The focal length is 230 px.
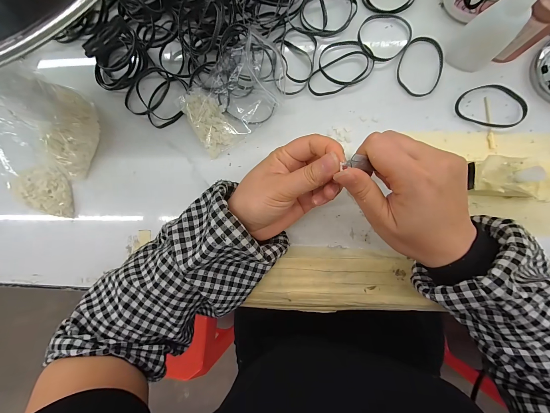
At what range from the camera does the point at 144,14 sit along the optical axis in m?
0.296

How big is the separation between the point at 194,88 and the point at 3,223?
0.309 m

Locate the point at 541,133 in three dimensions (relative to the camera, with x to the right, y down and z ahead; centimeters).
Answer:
(28.9, -7.9, 25.0)

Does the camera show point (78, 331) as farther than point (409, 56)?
No

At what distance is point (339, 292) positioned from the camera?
26.0 centimetres

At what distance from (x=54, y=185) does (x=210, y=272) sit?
0.809 feet

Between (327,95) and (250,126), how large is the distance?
0.099 meters

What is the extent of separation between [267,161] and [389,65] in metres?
0.198

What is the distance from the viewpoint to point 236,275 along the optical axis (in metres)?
0.236

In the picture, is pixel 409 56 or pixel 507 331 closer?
pixel 507 331

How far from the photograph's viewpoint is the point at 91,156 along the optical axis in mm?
288

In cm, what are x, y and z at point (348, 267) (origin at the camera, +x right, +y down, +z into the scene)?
(8.3, 6.9, 26.1)

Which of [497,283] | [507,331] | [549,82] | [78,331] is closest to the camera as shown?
[497,283]

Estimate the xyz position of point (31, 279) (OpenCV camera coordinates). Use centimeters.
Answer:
(-32.1, 9.7, 30.5)

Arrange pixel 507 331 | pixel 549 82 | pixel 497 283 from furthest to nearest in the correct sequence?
pixel 549 82 → pixel 507 331 → pixel 497 283

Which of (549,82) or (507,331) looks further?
(549,82)

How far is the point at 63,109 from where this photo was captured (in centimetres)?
25.7

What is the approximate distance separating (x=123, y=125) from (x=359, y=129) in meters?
0.299

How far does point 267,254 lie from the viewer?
8.32 inches

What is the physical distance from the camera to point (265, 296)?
270 mm

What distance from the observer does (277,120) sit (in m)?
0.279

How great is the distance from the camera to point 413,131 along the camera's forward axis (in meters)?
0.266

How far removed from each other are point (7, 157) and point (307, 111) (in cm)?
35.5
